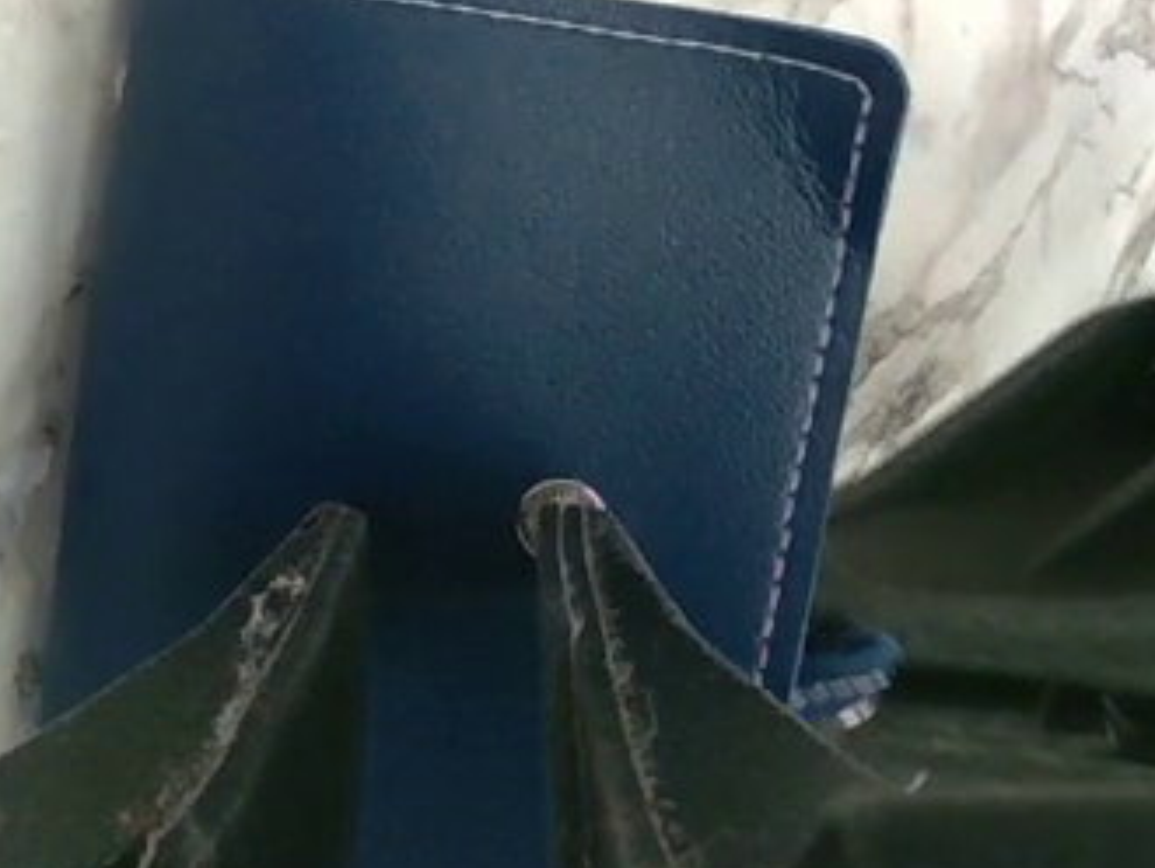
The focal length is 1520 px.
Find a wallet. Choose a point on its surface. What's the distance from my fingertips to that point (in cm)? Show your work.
Where the fingertips would meet: pixel (459, 540), depth ≈ 14.9 cm
Wallet: pixel (491, 208), depth ≈ 14.5 cm
Forward = object depth - fingertip depth = 14.5 - 14.9 = -0.4 cm
Right of the fingertips ≈ 0.3 cm
Down from the fingertips ≈ -3.2 cm
Straight-line distance = √(forward² + right² + down²) = √((-0.4)² + 0.3² + (-3.2)²) = 3.2 cm
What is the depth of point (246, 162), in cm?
14.6
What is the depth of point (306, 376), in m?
0.149
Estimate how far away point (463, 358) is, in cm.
14.8
